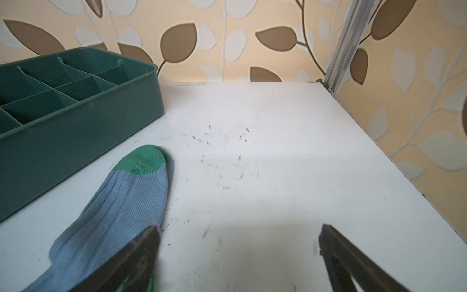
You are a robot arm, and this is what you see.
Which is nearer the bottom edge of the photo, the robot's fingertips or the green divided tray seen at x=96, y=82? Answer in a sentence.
The robot's fingertips are nearer the bottom of the photo than the green divided tray seen at x=96, y=82.
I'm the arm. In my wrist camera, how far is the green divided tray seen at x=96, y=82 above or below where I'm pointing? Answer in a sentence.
From the hand camera's perspective, the green divided tray is offset from the gripper centerline by 4.4 centimetres up.
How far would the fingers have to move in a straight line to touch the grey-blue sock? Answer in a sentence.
The grey-blue sock lies roughly 16.5 centimetres from the fingertips.
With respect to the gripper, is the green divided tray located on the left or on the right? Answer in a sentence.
The lateral correction needed for the green divided tray is to the left.
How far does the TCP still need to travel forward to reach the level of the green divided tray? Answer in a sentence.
The fingertips would draw even with the green divided tray after a forward move of 25.8 centimetres.
